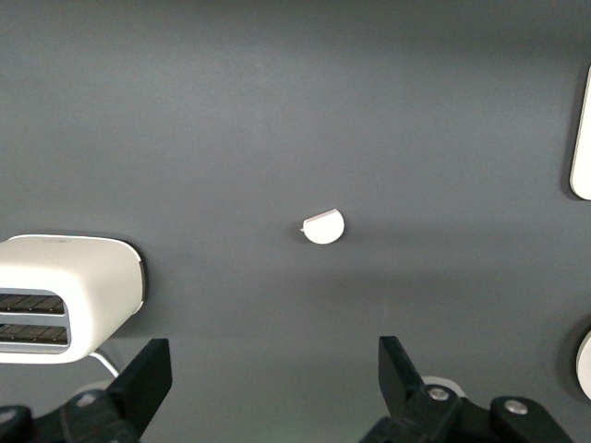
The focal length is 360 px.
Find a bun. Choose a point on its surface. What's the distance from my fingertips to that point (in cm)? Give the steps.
Where the fingertips would meet: at (275, 360), depth ≈ 16.4 cm
Bun: at (323, 226), depth ≈ 55.3 cm
Forward = object depth - fingertip depth = 55.3 - 16.4 = 38.9 cm
Right of the fingertips ≈ 4.9 cm
Down from the fingertips ≈ -6.1 cm
Straight-line distance = √(forward² + right² + down²) = √(38.9² + 4.9² + (-6.1)²) = 39.7 cm
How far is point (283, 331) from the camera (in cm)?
62.1
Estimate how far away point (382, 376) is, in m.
0.146
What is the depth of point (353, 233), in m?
0.580
